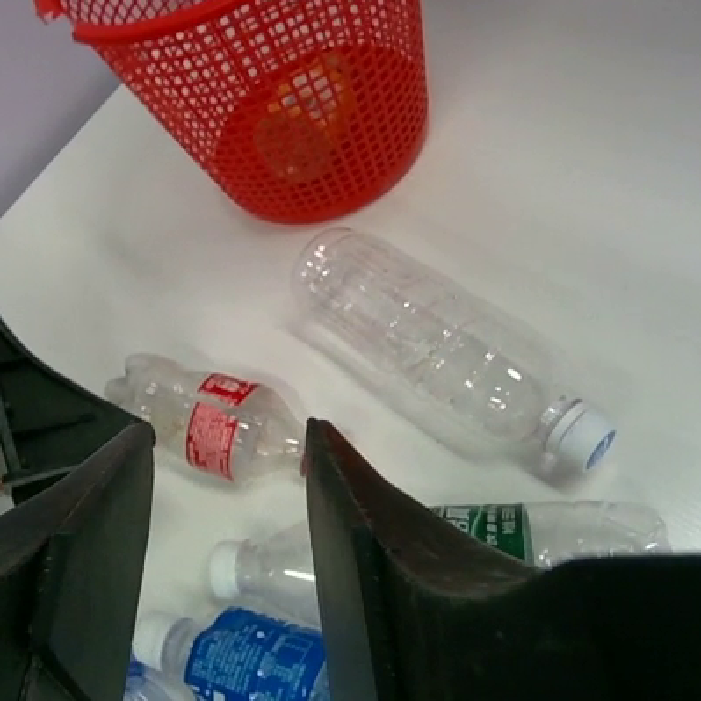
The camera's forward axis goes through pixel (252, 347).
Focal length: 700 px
<question>What are the camera-frame x, y, z coordinates of the green label, in m? The axes are x right, y down, z forward.</question>
<answer>(0.116, 0.083, 0.322)</answer>
<question>Compute the position of the larger bottle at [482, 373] relative to the camera in m. Axis convention: x right, y down, z forward.</question>
<answer>(0.125, 0.014, 0.379)</answer>
